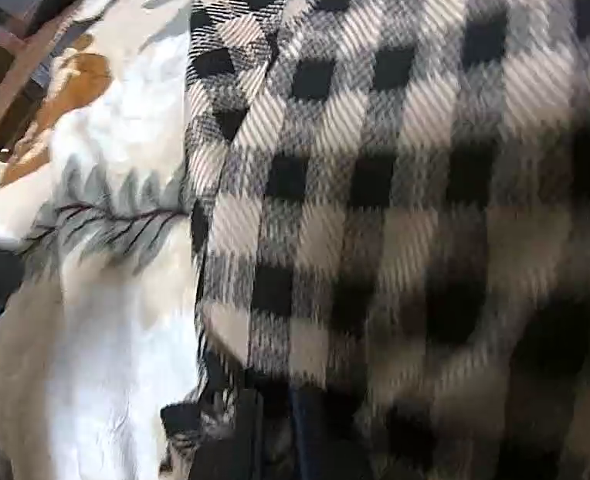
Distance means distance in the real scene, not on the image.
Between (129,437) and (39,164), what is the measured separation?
0.240 m

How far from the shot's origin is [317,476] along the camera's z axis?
0.082m

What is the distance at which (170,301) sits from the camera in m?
0.188

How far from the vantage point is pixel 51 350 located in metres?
0.220

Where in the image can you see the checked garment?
[547, 120]

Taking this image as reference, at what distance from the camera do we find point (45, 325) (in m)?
0.230

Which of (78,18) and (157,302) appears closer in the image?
(157,302)

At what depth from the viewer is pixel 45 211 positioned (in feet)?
0.913

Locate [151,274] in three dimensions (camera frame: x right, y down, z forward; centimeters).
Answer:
(-6.3, 1.5, 20.1)

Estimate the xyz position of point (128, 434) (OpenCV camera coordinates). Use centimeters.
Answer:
(-6.7, 7.8, 17.2)

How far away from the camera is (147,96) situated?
0.266m

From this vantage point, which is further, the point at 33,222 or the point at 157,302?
the point at 33,222

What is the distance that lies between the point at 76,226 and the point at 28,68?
1.192 feet

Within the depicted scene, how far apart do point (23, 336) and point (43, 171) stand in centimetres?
12.9

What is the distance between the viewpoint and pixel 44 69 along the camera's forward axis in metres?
0.415

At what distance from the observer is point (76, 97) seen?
29.1 centimetres

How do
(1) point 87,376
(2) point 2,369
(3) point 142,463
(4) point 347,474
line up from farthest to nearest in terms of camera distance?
(2) point 2,369 → (1) point 87,376 → (3) point 142,463 → (4) point 347,474

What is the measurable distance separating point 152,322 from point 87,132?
0.480ft
